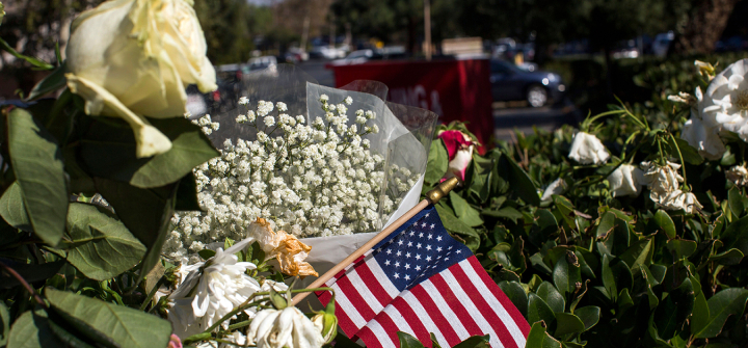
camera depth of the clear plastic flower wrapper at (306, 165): 21.2in
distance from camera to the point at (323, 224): 21.6in
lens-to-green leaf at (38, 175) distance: 13.7in
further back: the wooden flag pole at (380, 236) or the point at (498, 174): the point at (498, 174)
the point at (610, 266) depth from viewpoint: 24.5in
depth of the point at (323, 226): 21.7in
